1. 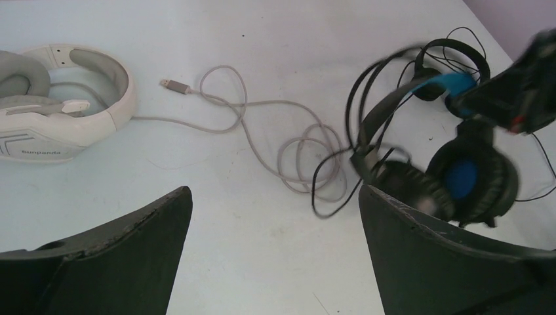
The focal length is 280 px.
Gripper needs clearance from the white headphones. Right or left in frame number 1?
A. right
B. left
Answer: A
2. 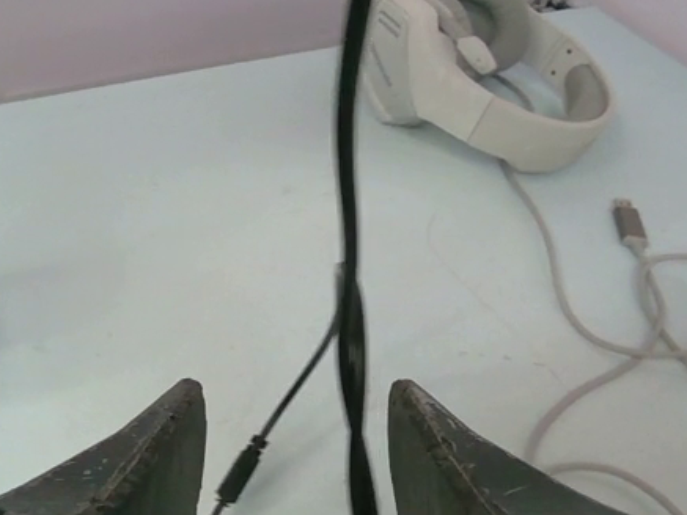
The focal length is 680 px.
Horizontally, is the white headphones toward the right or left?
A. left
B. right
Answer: B
